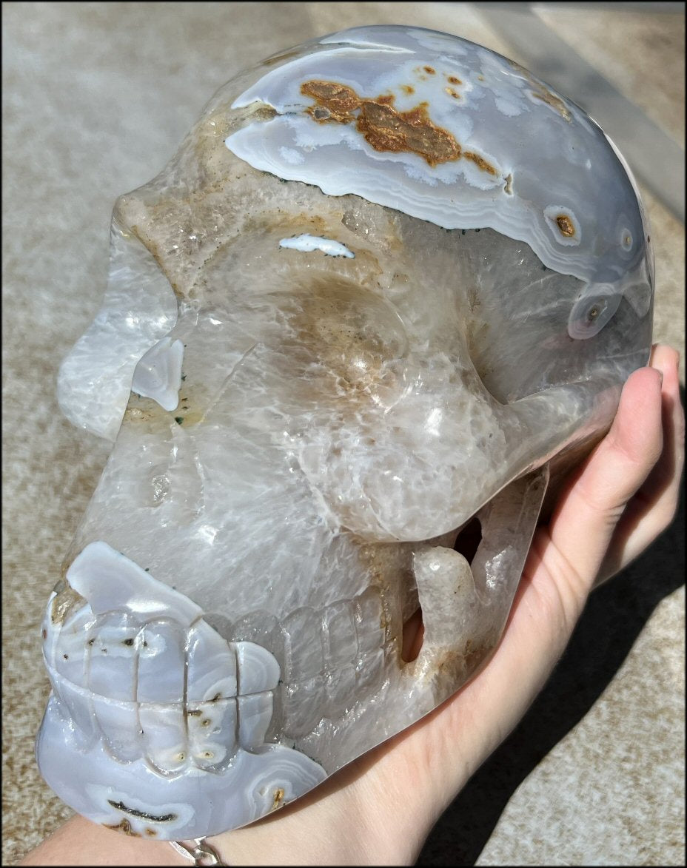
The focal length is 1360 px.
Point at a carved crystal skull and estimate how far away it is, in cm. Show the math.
Pixel: (329, 415)
Edge pixels: (135, 828), (500, 56)
Apparent size = √((500 - 135)² + (828 - 56)²) = 854 px
True size ≈ 18.0 cm
Depth = focal length · true size / apparent size = 1360 · 18.0 / 854 = 28.7 cm
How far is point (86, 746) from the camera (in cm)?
28.1
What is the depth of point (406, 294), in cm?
28.1
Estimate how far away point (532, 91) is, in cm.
29.8
